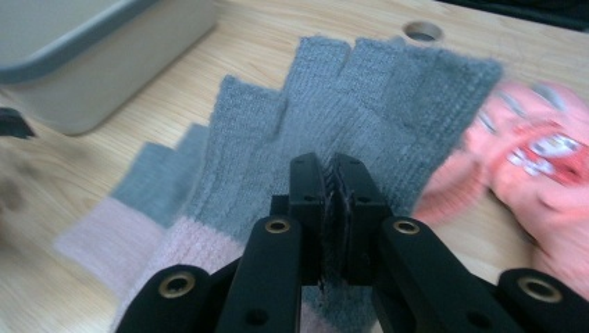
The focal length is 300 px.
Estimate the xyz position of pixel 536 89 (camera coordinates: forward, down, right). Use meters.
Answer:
(0.274, -0.070, 0.222)

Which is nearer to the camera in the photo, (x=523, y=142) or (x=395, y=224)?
(x=395, y=224)

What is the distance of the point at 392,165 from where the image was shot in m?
0.110

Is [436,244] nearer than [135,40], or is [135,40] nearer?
[436,244]

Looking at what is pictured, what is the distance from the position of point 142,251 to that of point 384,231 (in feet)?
0.655

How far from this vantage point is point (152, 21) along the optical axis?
0.312m

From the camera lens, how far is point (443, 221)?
24.0cm

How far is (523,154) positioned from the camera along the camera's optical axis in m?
0.230

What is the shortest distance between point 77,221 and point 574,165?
38.7 centimetres

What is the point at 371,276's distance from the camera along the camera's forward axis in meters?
0.078

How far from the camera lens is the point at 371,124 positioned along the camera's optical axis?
0.395ft

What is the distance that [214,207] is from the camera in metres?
0.152

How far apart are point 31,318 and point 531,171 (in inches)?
14.74

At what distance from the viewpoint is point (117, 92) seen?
31.1 cm

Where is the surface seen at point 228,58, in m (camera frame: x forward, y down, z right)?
(0.372, -0.132, -0.081)

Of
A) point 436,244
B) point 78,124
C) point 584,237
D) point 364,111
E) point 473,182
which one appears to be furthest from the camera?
point 78,124

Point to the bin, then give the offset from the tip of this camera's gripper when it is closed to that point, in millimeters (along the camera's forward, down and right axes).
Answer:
[84, 61], offset (154, -99, -195)

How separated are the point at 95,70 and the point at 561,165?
395 mm
